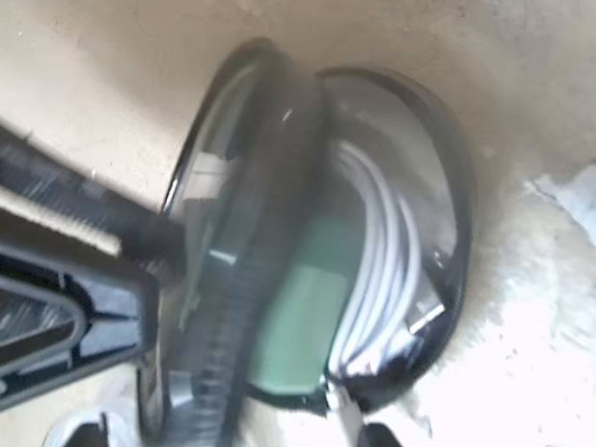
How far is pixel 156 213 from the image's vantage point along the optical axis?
134 millimetres

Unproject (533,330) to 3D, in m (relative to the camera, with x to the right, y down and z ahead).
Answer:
(0.058, 0.023, 0.162)

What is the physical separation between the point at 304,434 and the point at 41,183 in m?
0.12

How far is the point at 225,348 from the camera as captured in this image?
13.4 cm

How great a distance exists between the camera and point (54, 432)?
28.0 cm

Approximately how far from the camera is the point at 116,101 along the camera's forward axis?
0.805 feet

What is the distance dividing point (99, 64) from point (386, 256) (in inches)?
6.42

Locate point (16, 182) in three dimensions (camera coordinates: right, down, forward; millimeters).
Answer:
(-66, -9, 130)

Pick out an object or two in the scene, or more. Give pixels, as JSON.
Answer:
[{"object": "cable", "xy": [387, 228]}]

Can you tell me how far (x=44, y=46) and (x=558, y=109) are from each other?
0.23 meters

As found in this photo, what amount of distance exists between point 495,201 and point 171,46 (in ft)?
0.44

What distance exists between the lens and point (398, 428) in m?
0.18

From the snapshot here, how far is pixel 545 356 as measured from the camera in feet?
0.53

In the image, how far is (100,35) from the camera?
0.817 ft

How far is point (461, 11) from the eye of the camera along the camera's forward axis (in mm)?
163
